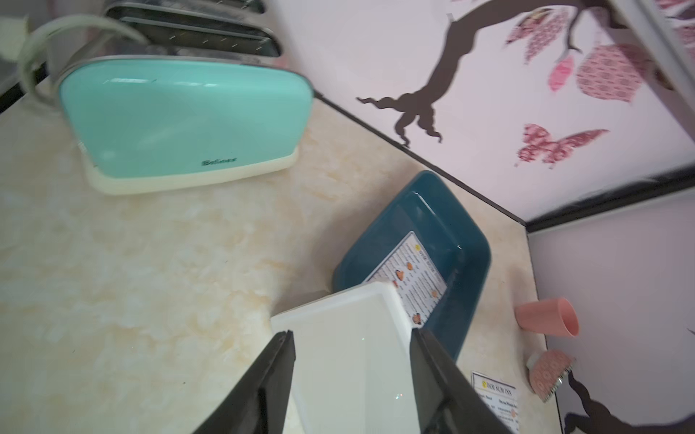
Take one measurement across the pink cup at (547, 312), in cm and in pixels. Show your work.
Actual size ≈ 7.6 cm
Edges: (547, 300), (547, 334)
Size in pixels = 334 - 300 = 34 px
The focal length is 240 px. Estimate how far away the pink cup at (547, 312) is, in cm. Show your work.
Depth = focal length * actual size / size in pixels = 240 * 7.6 / 34 = 53.6 cm
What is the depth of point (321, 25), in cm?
46.8
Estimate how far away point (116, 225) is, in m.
0.304
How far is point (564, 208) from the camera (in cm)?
79.2
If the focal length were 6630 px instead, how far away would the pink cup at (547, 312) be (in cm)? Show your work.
Depth = focal length * actual size / size in pixels = 6630 * 7.6 / 34 = 1482.0 cm
